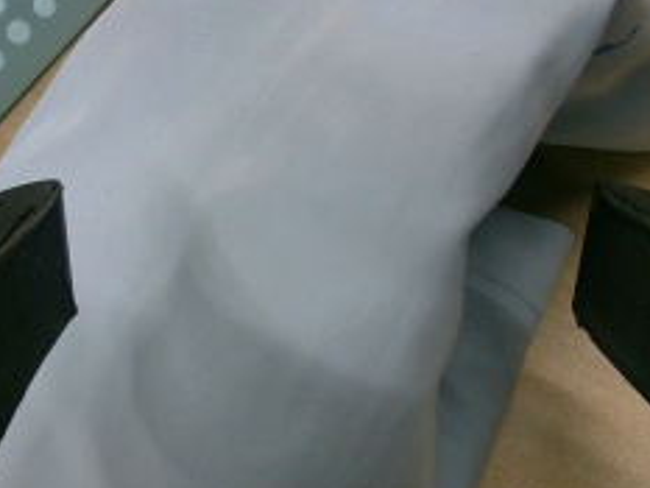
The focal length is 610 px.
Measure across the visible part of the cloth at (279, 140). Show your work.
Real span ≈ 13.9 cm
Edges: (106, 15), (534, 323)
Apparent span = √((534 - 106)² + (323 - 15)²) = 527 px
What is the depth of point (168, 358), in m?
0.098
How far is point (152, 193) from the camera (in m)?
0.123
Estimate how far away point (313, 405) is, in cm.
8.1
